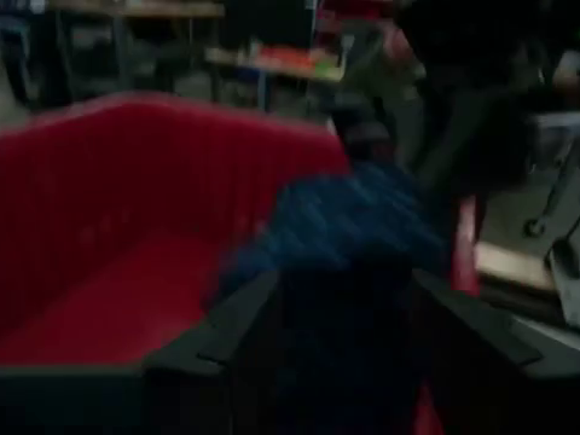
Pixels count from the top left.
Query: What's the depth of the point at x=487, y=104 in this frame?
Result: Roughly 7 in.
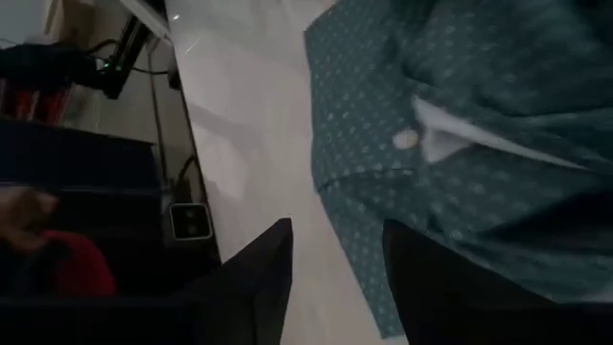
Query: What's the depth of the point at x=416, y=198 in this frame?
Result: Roughly 7 in.
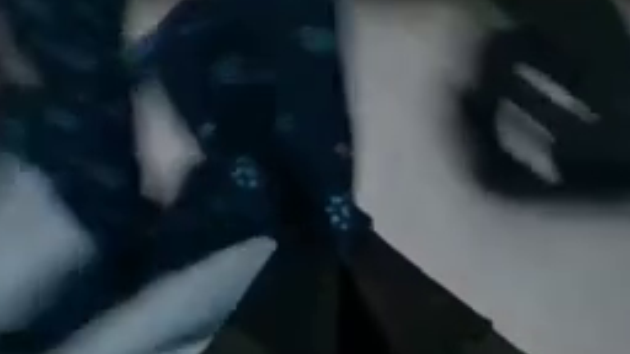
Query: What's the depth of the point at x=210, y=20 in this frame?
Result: Roughly 5 in.
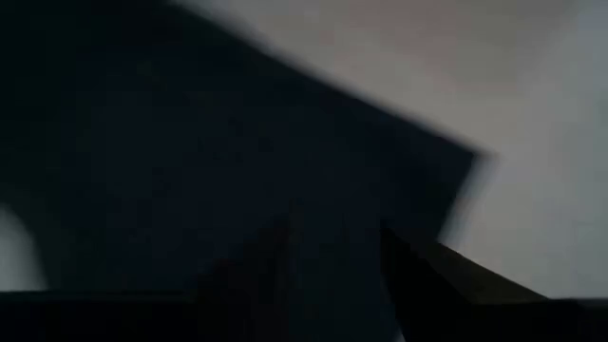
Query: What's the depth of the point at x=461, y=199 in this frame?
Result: Roughly 6 in.
